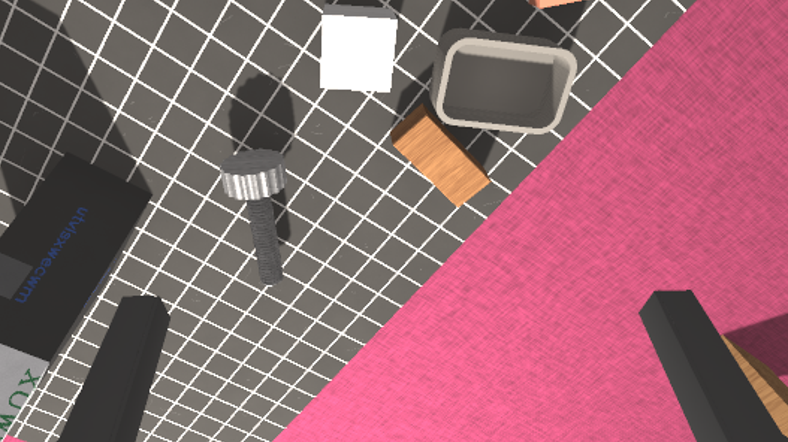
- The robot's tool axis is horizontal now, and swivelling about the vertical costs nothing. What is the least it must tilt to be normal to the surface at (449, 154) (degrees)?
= 89
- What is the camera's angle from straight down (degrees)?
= 32
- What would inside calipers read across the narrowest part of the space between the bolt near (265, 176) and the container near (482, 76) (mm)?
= 117
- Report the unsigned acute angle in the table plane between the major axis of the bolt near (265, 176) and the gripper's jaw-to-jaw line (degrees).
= 87
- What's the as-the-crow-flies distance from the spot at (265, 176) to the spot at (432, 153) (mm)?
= 124
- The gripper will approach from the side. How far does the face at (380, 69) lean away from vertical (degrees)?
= 90
